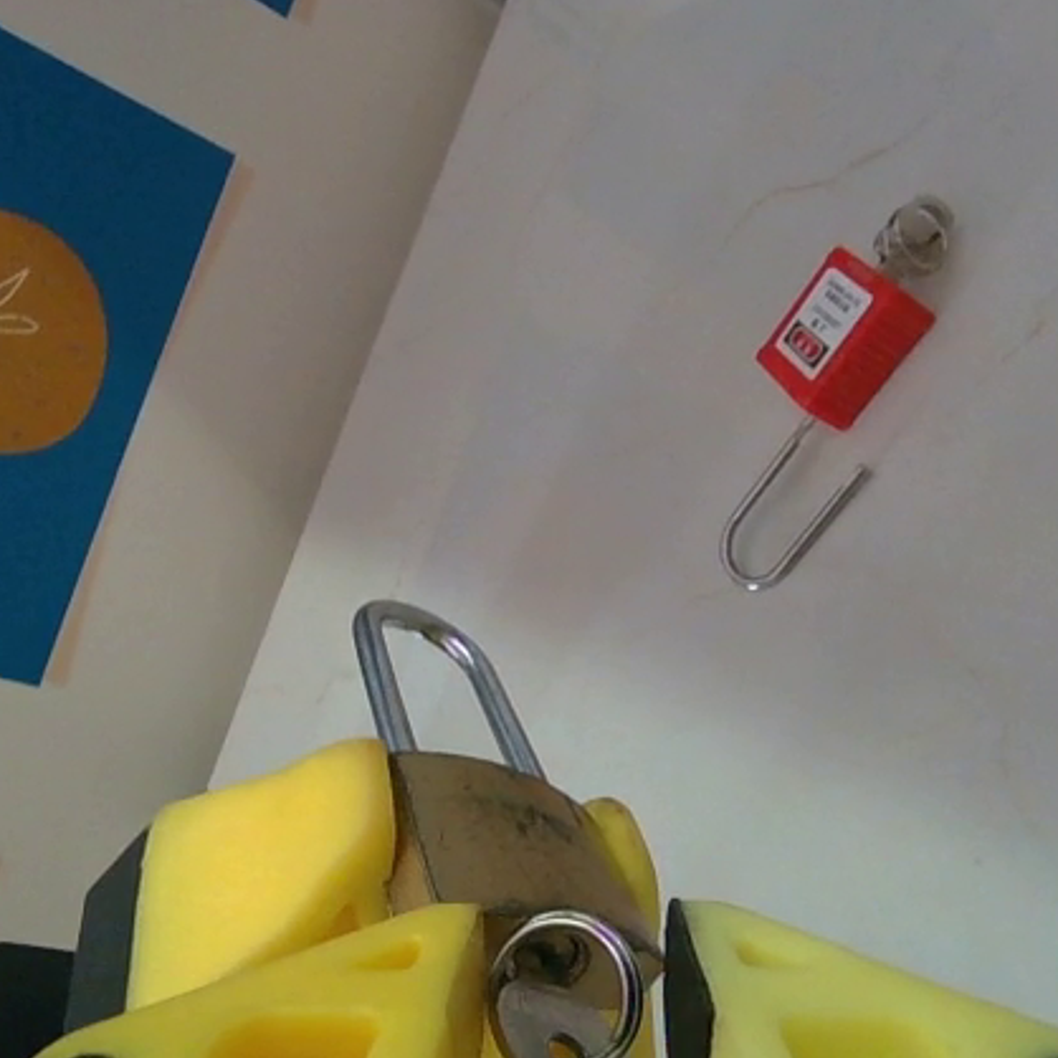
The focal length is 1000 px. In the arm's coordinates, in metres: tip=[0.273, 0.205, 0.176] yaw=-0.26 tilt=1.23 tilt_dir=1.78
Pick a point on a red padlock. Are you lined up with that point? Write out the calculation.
Red padlock: pixel (854, 325)
Where the gripper would land if lowered straight down: (650, 964)
Gap right in the picture ≈ -0.043 m (measured parallel to the ground, though from here the point appears right of the landing spot)
Gap up in the picture ≈ 0.205 m
Picture right, in the arm's axes = (cos(yaw), sin(yaw)) = (cos(-0.26), sin(-0.26)) = (0.966, -0.257)
Picture up, in the arm's axes = (-sin(yaw), cos(yaw)) = (0.257, 0.966)
Move = gap right × picture right + gap up × picture up = -0.043 × (0.966, -0.257) + 0.205 × (0.257, 0.966) = (0.011, 0.209) m
Target = tip + move = (0.273, 0.205) + (0.011, 0.209) = (0.284, 0.414) m
Distance to move = √(0.011² + 0.209²) = 0.209 m
Lined up (within 0.02 m)? 0.209 ≥ 0.02, so no
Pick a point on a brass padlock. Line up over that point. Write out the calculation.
Brass padlock: pixel (494, 839)
Where the gripper would land if lowered straight down: (650, 964)
Gap right in the picture ≈ -0.010 m
Gap up in the picture ≈ 0.012 m
Picture right, in the arm's axes = (cos(yaw), sin(yaw)) = (cos(-0.26), sin(-0.26)) = (0.966, -0.257)
Picture up, in the arm's axes = (-sin(yaw), cos(yaw)) = (0.257, 0.966)
Move = gap right × picture right + gap up × picture up = -0.010 × (0.966, -0.257) + 0.012 × (0.257, 0.966) = (-0.007, 0.014) m
Target = tip + move = (0.273, 0.205) + (-0.007, 0.014) = (0.266, 0.219) m
Distance to move = √((-0.007)² + 0.014²) = 0.016 m
Lined up before moving (within 0.02 m)? 0.016 < 0.02, so yes
